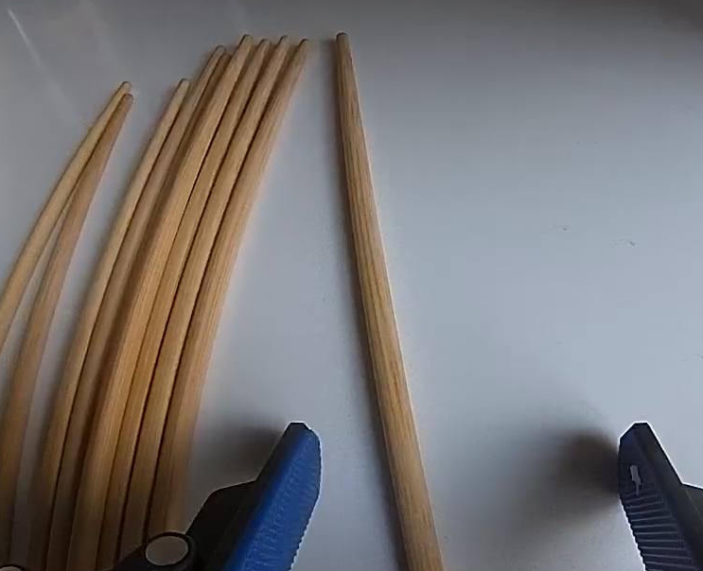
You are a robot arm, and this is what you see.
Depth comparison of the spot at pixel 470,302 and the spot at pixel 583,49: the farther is the spot at pixel 583,49.
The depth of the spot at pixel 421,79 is 183 mm.
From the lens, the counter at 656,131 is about 157 mm away.
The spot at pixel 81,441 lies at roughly 137 mm from the camera.
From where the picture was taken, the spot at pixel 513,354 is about 131 mm away.
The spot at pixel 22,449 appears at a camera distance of 142 mm.
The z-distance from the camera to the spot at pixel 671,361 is 122 mm.
